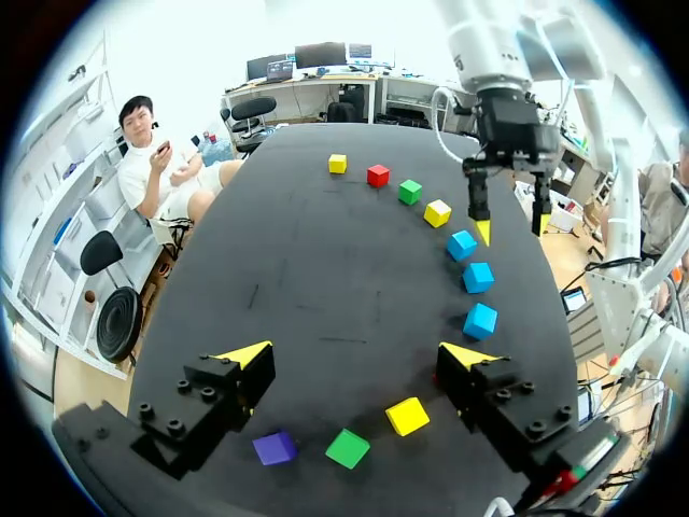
Input: Depth to the yellow cube seen at (x=337, y=163), please.
Output: 0.43 metres
Input: How far is point (x=319, y=284) from where the picture was taken?
Output: 0.29 metres
Input: What is the depth value of point (x=318, y=430)?
Output: 0.19 metres
Input: quick check: the purple cube seen at (x=276, y=447) or point (x=226, y=117) closer to cam?
Output: The purple cube seen at (x=276, y=447)
Input: Give me the direct distance from the purple cube seen at (x=276, y=447) to the yellow cube seen at (x=337, y=163).
Output: 0.47 metres
Input: Is point (x=381, y=111) or point (x=345, y=245) the nearer one?
Output: Point (x=345, y=245)
